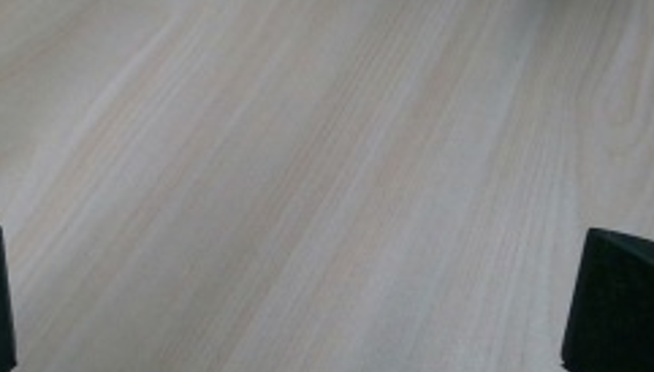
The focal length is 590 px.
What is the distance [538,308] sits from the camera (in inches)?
6.88

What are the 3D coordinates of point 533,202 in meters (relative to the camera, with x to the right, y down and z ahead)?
(0.063, 0.005, 0.195)

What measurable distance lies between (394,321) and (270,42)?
11.0 centimetres

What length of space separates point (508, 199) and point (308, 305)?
74mm

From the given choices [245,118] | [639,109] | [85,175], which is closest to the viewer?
[85,175]

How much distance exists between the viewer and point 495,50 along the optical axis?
9.09 inches

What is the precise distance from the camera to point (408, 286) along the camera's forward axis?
171 millimetres

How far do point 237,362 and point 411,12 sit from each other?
15.1 centimetres

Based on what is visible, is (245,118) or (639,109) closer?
(245,118)

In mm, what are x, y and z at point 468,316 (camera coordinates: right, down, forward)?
(38, 36, 170)

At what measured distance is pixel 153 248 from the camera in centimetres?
16.4

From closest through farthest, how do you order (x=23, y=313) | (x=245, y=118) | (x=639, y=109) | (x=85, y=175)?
(x=23, y=313)
(x=85, y=175)
(x=245, y=118)
(x=639, y=109)

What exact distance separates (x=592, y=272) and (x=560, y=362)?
81mm

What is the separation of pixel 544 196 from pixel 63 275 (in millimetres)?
148

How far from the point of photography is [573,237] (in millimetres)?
190

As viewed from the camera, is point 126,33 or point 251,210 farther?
point 126,33

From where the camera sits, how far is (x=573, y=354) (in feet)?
0.330

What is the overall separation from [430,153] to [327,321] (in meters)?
0.069

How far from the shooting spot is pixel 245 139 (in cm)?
19.0

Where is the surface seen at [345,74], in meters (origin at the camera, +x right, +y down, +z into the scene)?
(0.006, -0.039, 0.213)

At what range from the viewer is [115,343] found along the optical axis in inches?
5.81

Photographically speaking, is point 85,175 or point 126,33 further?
point 126,33

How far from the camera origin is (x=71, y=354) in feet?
0.471
